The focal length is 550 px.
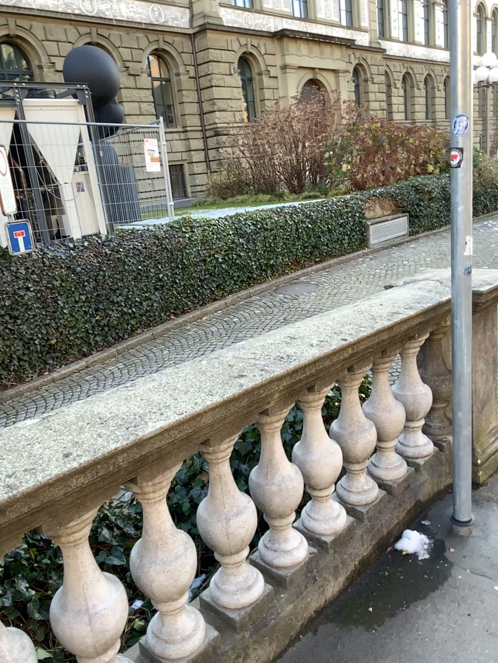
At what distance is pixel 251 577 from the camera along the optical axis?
1.85m

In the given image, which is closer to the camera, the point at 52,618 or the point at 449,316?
the point at 52,618

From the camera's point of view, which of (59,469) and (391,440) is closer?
(59,469)

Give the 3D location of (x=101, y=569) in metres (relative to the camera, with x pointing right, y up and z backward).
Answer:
(-0.58, -0.98, -2.18)

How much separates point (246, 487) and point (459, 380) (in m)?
0.99

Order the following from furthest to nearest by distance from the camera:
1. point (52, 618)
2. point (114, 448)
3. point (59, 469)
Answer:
point (52, 618)
point (114, 448)
point (59, 469)

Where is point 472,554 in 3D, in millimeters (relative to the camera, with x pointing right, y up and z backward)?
(952, -978, -2326)

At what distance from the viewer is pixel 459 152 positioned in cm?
198

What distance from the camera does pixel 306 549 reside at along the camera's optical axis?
201 cm

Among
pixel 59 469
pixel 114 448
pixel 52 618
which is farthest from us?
pixel 52 618

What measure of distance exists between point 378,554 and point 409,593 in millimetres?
235

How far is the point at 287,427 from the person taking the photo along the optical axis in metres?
2.61

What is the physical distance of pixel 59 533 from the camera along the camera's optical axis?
1.32 metres

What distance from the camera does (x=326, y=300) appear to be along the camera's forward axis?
2451 millimetres

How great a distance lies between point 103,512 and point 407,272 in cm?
200

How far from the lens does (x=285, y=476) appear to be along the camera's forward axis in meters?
1.92

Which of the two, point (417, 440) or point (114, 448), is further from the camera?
point (417, 440)

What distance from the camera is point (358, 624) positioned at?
2.02 metres

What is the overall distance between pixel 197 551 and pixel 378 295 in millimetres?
1322

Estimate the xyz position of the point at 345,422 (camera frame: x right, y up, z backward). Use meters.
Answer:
(0.40, -0.40, -2.25)

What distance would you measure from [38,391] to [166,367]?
0.37m

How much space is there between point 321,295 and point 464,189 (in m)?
0.80

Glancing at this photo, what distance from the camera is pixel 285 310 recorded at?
2.31 meters
